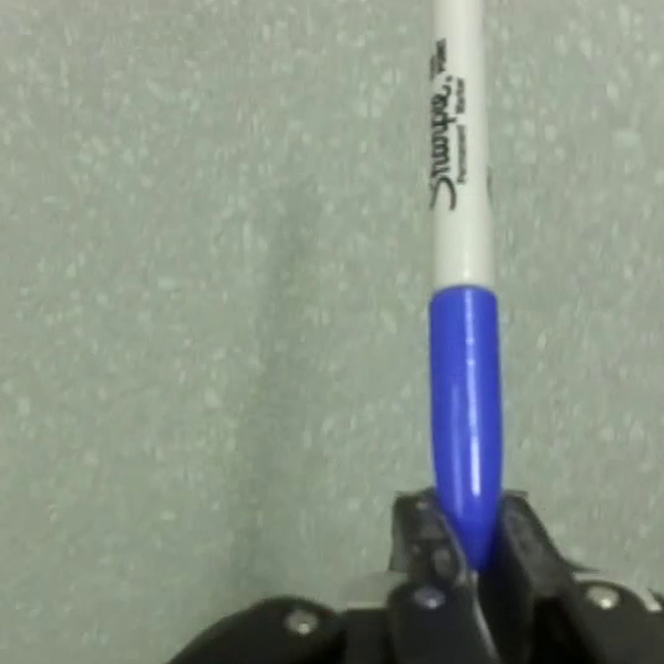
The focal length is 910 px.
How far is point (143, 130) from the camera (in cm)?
31.5
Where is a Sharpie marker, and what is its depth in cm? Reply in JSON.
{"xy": [466, 368], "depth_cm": 16.4}
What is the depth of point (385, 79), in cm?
29.6
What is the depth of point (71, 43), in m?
0.31
